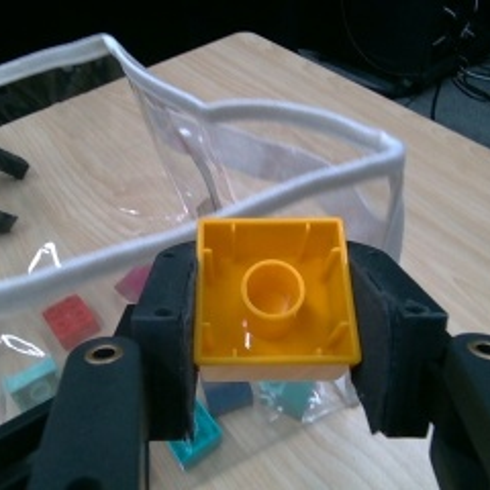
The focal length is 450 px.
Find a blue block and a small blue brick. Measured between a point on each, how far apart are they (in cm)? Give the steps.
Blue block: at (190, 452), depth: about 27.3 cm
Small blue brick: at (31, 384), depth: about 29.7 cm
Difference across the image: about 11.4 cm
Depth difference = 29.7 - 27.3 = 2.4 cm
Straight-line distance = sqrt(difference across the image^2 + depth difference^2) = sqrt(11.4^2 + 2.4^2) = 11.6 cm
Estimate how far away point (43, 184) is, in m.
0.48
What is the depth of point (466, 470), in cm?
6.4
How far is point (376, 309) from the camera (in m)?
0.08
